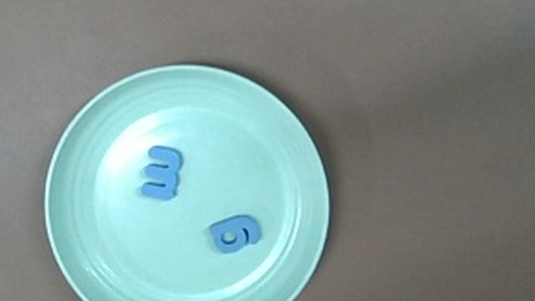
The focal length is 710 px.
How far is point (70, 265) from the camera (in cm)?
50.5
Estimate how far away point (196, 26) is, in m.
0.51
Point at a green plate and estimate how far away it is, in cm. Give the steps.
Pixel: (188, 190)
Endpoints: (46, 206), (327, 206)
Apparent span = 327 − 46 = 281 px
Physical span ≈ 19.9 cm
Distance = focal length × physical span ÷ apparent span = 710 × 19.9 ÷ 281 = 50.3 cm
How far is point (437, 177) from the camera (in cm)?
51.2
